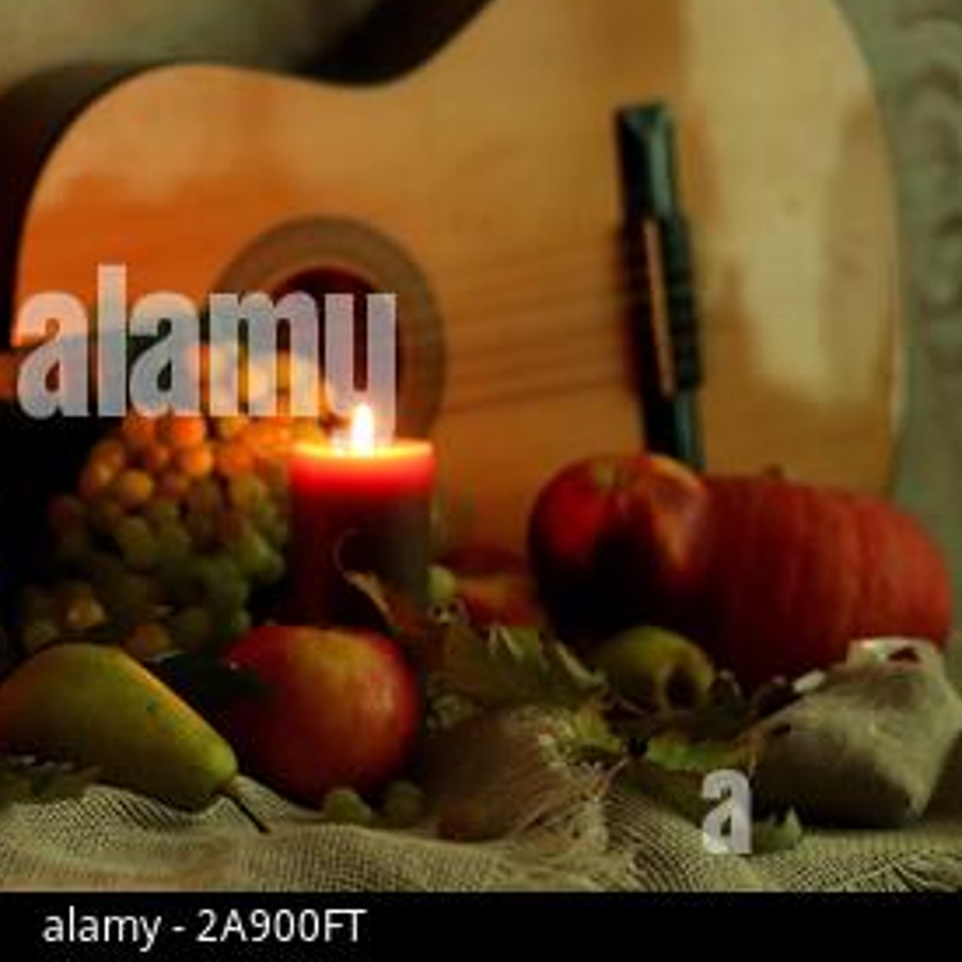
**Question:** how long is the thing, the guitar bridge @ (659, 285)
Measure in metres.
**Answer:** 0.18 m

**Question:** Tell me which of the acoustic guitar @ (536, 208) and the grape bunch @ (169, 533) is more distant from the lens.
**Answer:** The acoustic guitar

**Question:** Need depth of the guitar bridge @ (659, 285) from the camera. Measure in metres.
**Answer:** 1.93 m

